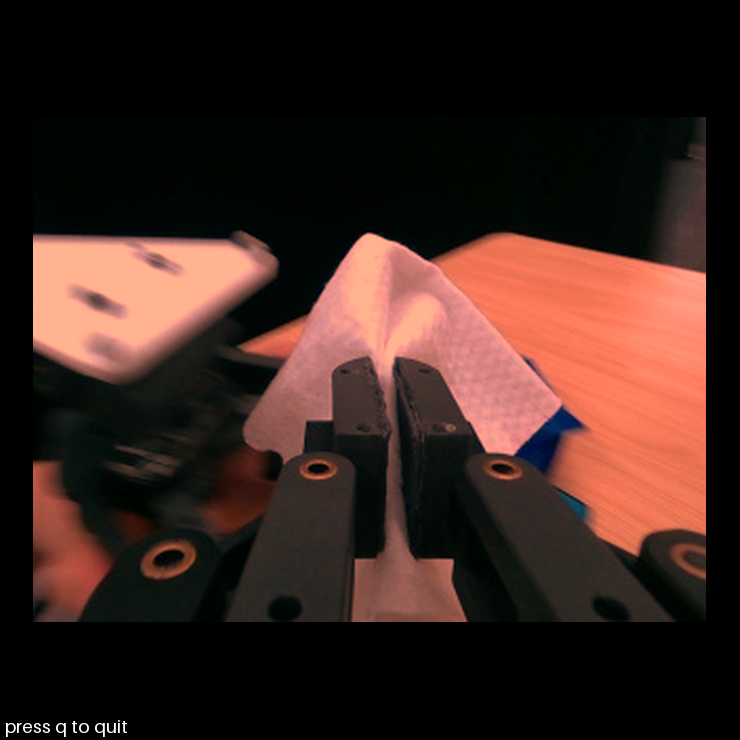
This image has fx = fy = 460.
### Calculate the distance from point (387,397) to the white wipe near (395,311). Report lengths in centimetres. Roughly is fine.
4 cm

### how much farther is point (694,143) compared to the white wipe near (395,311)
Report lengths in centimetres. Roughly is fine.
110 cm

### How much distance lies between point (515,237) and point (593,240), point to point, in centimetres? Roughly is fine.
81 cm

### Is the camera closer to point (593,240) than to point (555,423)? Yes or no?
no

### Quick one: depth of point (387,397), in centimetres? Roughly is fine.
11 cm

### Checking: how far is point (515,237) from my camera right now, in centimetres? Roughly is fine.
64 cm

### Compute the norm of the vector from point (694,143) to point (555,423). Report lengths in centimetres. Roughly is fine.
136 cm

